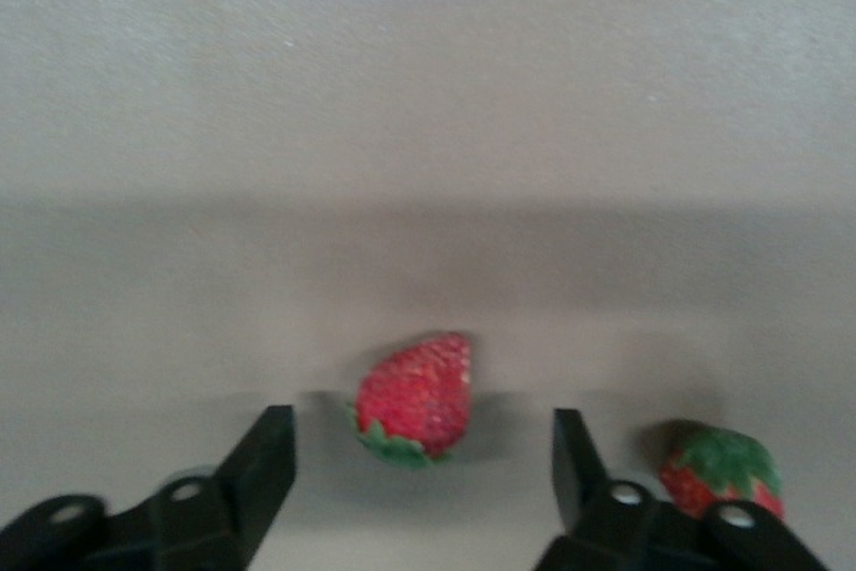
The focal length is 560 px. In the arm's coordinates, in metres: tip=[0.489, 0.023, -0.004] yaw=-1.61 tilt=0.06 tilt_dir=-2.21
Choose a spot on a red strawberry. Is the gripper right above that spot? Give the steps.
Red strawberry: pixel (414, 394)
Spot straight below the gripper: (428, 430)
Offset right in the picture ≈ -0.003 m
Offset up in the picture ≈ 0.019 m
Picture right, in the arm's axes = (cos(yaw), sin(yaw)) = (cos(-1.61), sin(-1.61)) = (-0.039, -0.999)
Picture up, in the arm's axes = (-sin(yaw), cos(yaw)) = (0.999, -0.039)
Move = offset right × picture right + offset up × picture up = -0.003 × (-0.039, -0.999) + 0.019 × (0.999, -0.039) = (0.019, 0.002) m
Target = tip + move = (0.489, 0.023) + (0.019, 0.002) = (0.508, 0.025) m
Distance to move = √(0.019² + 0.002²) = 0.019 m
Lined up (within 0.02 m)? 0.019 < 0.02, so yes
